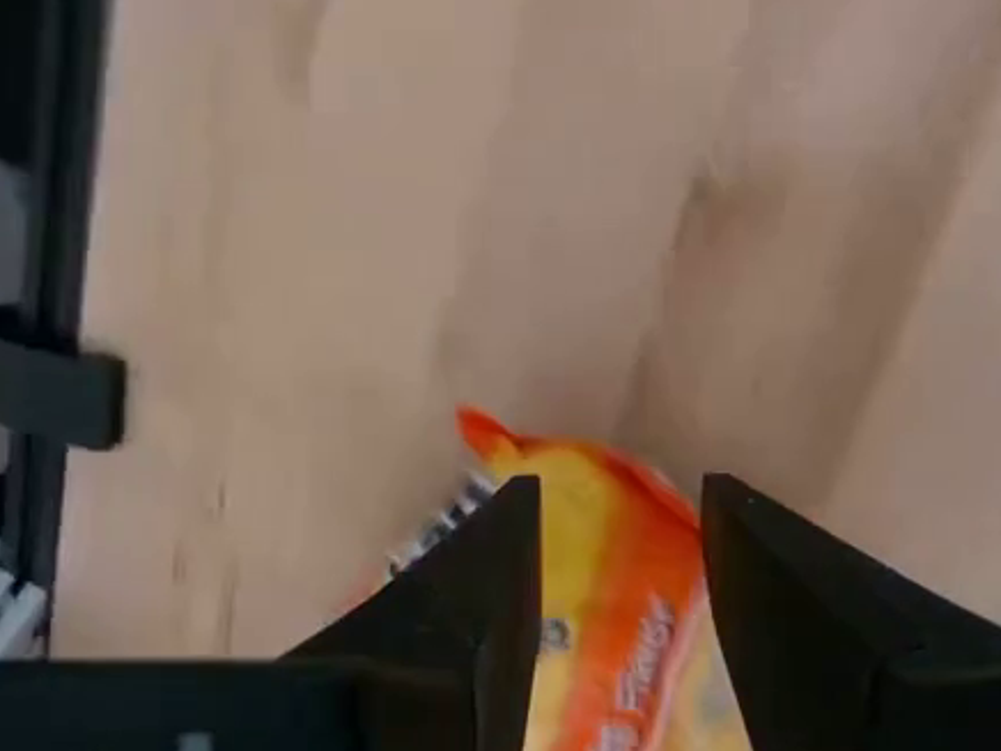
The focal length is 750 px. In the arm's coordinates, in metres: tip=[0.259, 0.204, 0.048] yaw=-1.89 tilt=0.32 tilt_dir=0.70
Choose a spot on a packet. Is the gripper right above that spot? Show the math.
Packet: pixel (611, 612)
Where the gripper would land: (679, 413)
Offset right in the picture: about -0.006 m
Offset up in the picture: about -0.026 m
Picture right, in the arm's axes = (cos(yaw), sin(yaw)) = (cos(-1.89), sin(-1.89)) = (-0.314, -0.949)
Picture up, in the arm's axes = (-sin(yaw), cos(yaw)) = (0.949, -0.314)
Move = offset right * picture right + offset up * picture up = -0.006 * (-0.314, -0.949) + (-0.026) * (0.949, -0.314) = (-0.023, 0.014) m
New position = tip + move = (0.259, 0.204) + (-0.023, 0.014) = (0.236, 0.218) m
Length of the move = sqrt((-0.023)^2 + 0.014^2) = 0.027 m
Lined up (within 0.02 m)? 0.027 >= 0.02, so no
